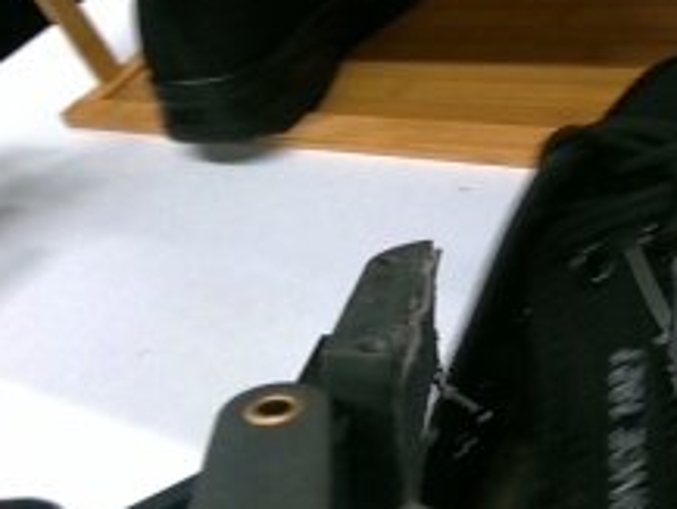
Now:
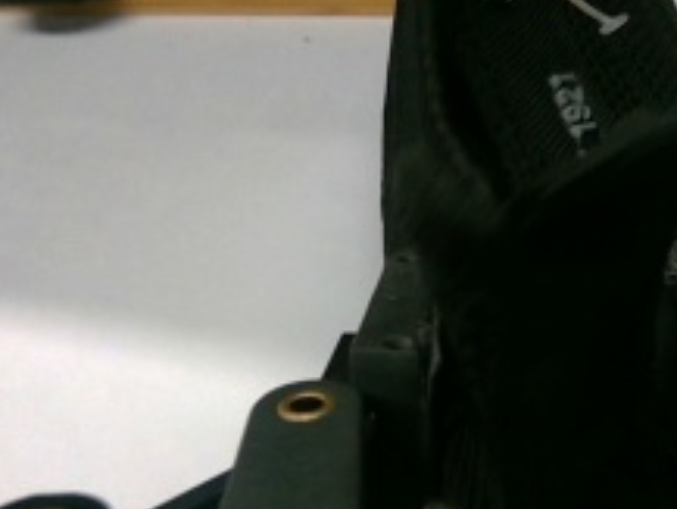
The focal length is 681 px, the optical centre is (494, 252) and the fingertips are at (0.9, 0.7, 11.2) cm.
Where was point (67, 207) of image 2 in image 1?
[252, 358]
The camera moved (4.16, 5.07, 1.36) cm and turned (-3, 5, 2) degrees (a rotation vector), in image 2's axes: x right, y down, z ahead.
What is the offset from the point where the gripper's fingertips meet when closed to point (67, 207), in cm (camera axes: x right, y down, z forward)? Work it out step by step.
Same point in image 1: (252, 358)
Lens distortion: small
Corrected for the turn = (252, 358) rotated by (3, -5, -2) degrees = (188, 334)
Shift in y = 334 − 207 = 127 px
Pixels from centre = 334 − 252 = 82 px
Depth = (focal length × move down − pixels from centre × move ahead) / shift = (681 × 5.07 − 82 × 1.36) / 127 = (3452.67 − 111.52) / 127 = 3341.15 / 127 = 26.3 cm
Right of the camera ≈ -16.7 cm
Down from the camera ≈ -1.7 cm
From the fingertips = (right, down, depth) − fingertips = (-16.7, -1.7, 26.3) − (0.9, 0.7, 11.2) = (-17.6, -2.4, 15.1) cm
If I closed now, would that point be between the fingertips? no
